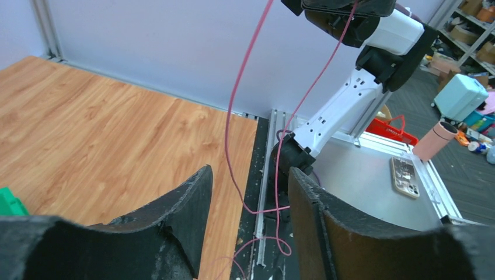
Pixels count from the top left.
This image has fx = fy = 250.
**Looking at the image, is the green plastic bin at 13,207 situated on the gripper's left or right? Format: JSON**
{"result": "left"}

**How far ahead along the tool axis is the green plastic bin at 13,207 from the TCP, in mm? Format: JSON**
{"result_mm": 76}

